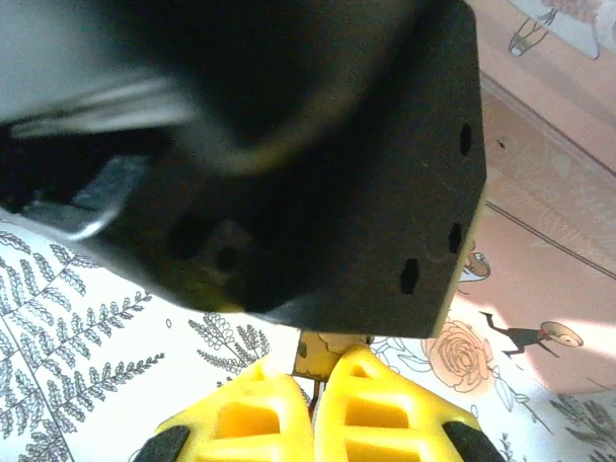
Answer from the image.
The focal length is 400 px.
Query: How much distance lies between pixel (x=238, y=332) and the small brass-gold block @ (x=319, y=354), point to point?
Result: Looks like 6.1 centimeters.
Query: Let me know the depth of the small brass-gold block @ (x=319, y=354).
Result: The small brass-gold block @ (x=319, y=354) sits about 8.2 centimeters away.
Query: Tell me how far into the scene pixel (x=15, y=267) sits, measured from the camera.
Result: It's about 12.7 centimeters away.
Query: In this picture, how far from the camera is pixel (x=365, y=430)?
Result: 6.1 centimeters.
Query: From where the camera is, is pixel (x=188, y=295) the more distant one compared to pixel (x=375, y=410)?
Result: No.
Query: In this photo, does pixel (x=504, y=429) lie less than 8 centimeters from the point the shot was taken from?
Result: No.
